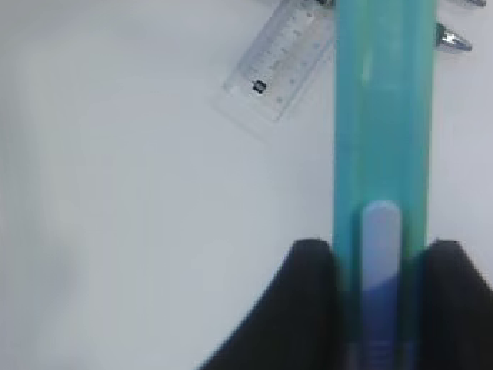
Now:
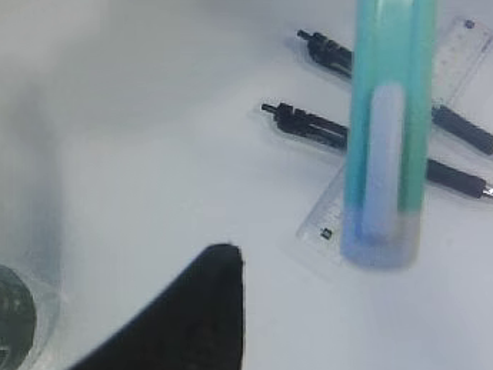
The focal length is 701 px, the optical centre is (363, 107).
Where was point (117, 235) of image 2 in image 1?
[3, 83]
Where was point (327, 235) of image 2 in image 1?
[260, 88]
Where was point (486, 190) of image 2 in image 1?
[445, 37]
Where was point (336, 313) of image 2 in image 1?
[270, 174]
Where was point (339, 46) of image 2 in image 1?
out of view
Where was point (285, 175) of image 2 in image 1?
[208, 15]
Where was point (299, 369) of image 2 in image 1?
[228, 235]
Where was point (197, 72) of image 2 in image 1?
out of view
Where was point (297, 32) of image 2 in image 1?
out of view
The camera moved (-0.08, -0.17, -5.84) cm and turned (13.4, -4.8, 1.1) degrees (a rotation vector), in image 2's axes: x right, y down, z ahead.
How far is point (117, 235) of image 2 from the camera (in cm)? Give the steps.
Match in image 1: (3, 83)
Lens distortion: small
With the camera's turn undone = (3, 83) rotated by (-13.4, 4.8, -1.1) degrees = (69, 253)
Shift in x = 69 - 117 = -48 px
Pixels from centre = 69 - 363 = -294 px
Depth = (focal length * move right - pixels from centre * move ahead) / shift = (701 * (-0.08) - (-294) * (-5.84)) / (-48) = (-56.08 - 1716.96) / (-48) = -1773.04 / (-48) = 36.9 cm
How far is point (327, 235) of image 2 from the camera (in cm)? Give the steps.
Match in image 1: (260, 88)
Lens distortion: small
With the camera's turn undone = (260, 88) rotated by (-13.4, 4.8, -1.1) degrees = (319, 255)
Shift in y = 255 - 235 = 20 px
Pixels from centre = 255 - 107 = 148 px
Depth = (focal length * move down - pixels from centre * move ahead) / shift = (701 * (-0.17) - 148 * (-5.84)) / 20 = (-119.17 - (-864.32)) / 20 = 745.15 / 20 = 37.3 cm
